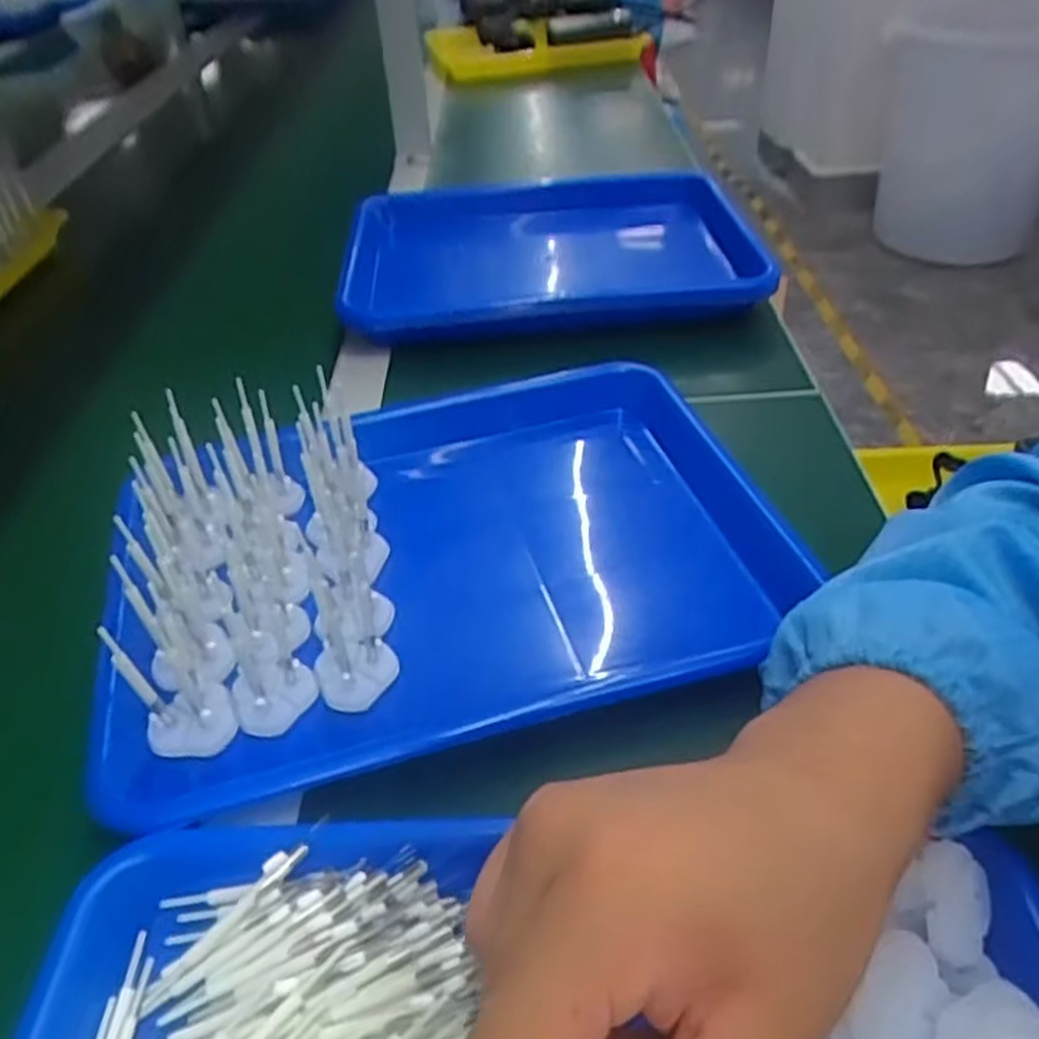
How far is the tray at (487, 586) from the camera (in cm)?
43.8
